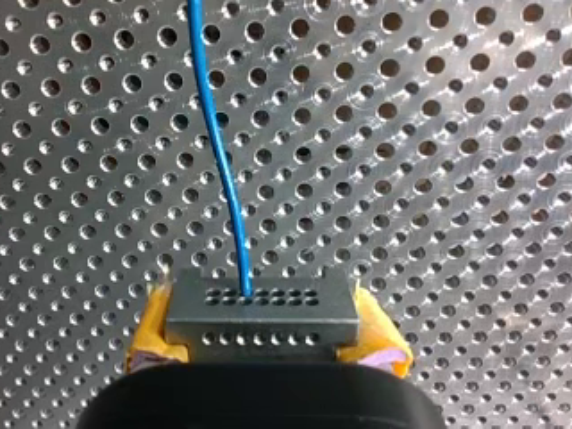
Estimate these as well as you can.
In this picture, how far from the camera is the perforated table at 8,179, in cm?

Approx. 27.8 cm

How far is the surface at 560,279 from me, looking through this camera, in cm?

Approx. 31.0 cm

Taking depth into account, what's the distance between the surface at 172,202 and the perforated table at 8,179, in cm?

Approx. 8.7 cm

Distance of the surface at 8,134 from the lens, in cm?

Approx. 26.7 cm

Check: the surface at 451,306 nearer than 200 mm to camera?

No

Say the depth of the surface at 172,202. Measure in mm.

Approx. 285 mm

